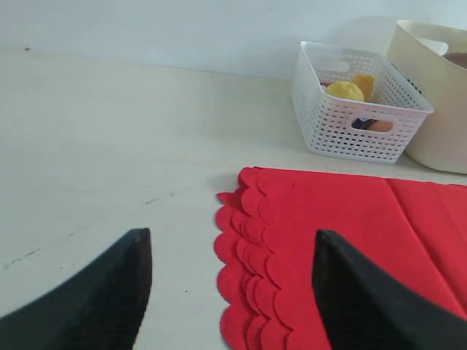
lateral delta fingertips to the red cloth located at (407, 225)
(A) 7.4in right
(B) 7.4in left
(A)
Estimate the camera's range to the red cloth located at (407, 225).
(A) 15.4in
(B) 27.7in
(A)
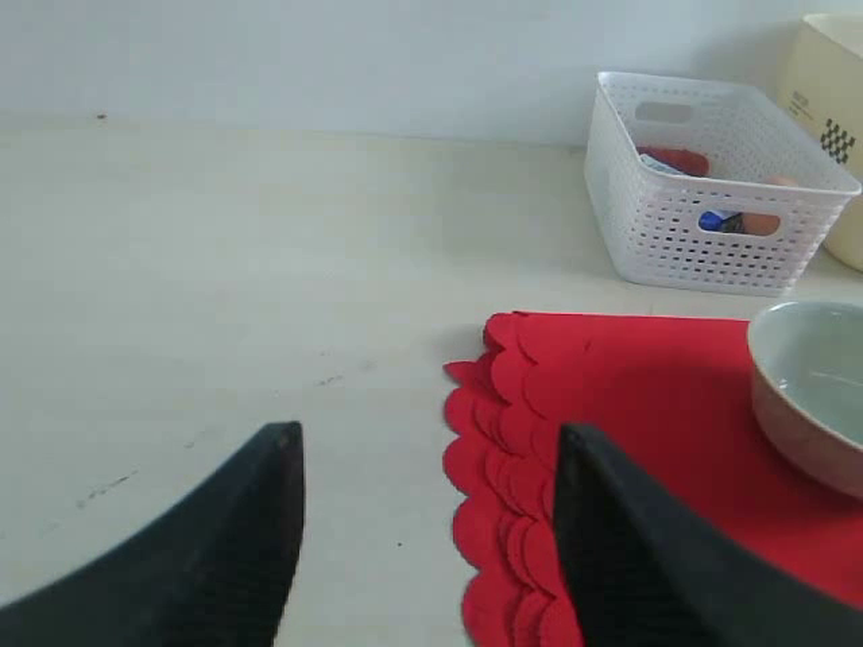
lateral delta fingertips to the bowl located at (804, 343)
(A) 8.3in left
(B) 8.3in right
(B)
Estimate the camera's range to the bowl located at (804, 343).
(A) 69.9in
(B) 15.0in
(C) 32.4in
(B)
